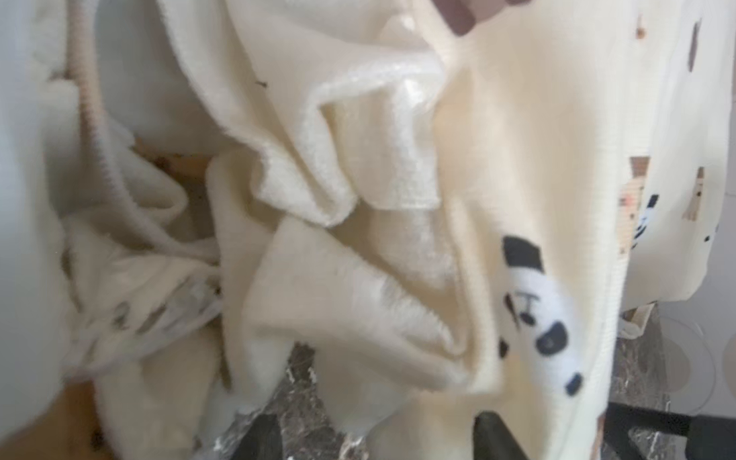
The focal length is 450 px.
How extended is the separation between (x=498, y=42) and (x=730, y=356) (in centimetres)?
57.8

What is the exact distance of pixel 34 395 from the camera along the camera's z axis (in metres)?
0.07

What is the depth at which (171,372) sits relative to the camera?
3.95 inches

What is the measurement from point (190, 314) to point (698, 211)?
9.02 inches

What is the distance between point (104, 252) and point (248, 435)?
5.0 centimetres

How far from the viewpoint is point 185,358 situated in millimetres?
104

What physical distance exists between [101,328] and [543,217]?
96 millimetres

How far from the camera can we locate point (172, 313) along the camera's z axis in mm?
100

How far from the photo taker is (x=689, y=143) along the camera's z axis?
177 millimetres

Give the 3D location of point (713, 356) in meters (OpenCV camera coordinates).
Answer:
(0.395, 0.133, 0.524)

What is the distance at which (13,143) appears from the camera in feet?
0.21

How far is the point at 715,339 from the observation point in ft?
1.72

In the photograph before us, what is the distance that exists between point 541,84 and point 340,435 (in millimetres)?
136

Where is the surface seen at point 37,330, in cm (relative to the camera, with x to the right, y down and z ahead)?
(-4.7, 1.3, 6.7)

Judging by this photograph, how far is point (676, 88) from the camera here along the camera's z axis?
15.7 centimetres

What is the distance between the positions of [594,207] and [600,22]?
43 millimetres

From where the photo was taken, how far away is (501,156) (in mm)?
105

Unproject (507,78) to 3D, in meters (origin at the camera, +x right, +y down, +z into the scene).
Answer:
(0.035, -0.036, 0.109)
